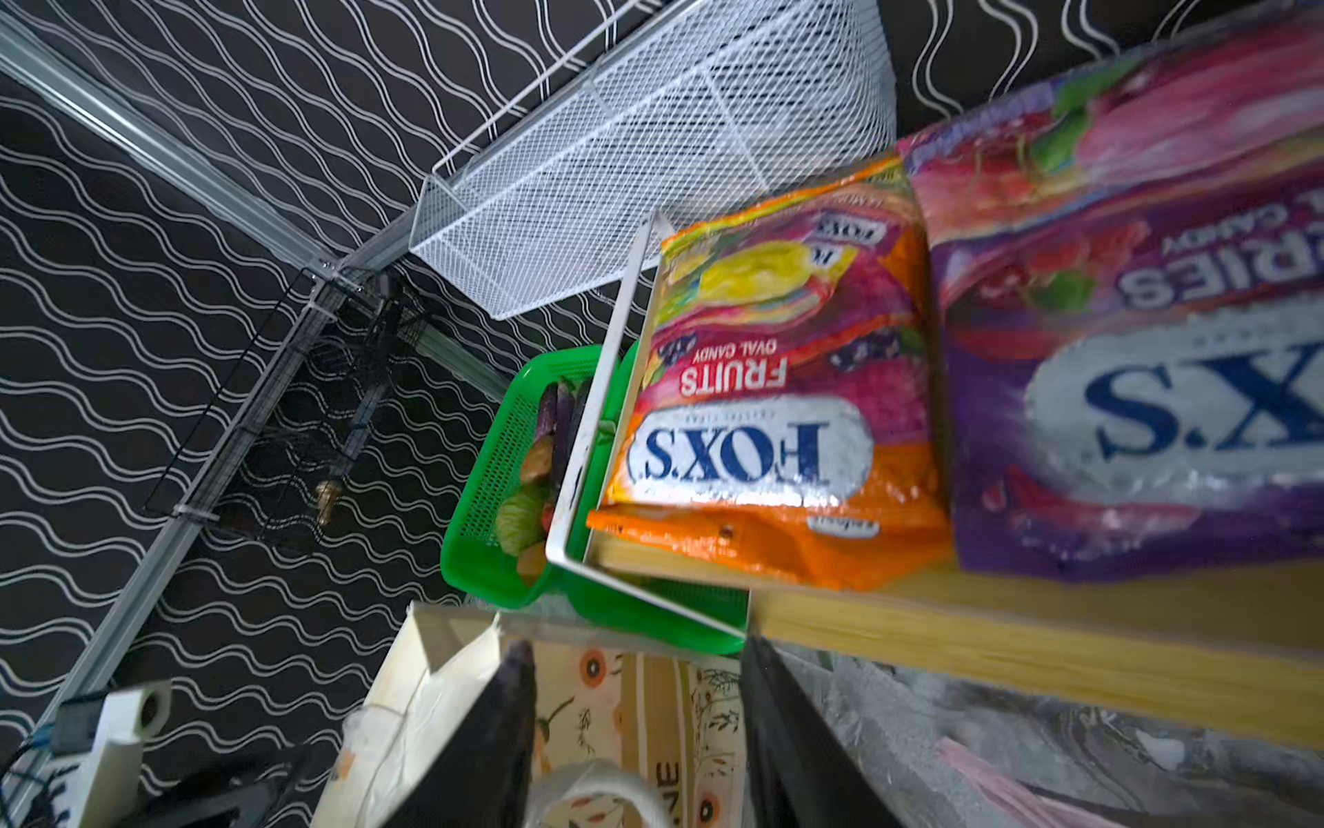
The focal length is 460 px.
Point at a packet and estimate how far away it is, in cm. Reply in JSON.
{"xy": [774, 472], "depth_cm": 16.0}
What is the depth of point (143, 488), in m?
0.55
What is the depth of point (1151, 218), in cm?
11.7
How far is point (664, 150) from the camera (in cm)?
27.9
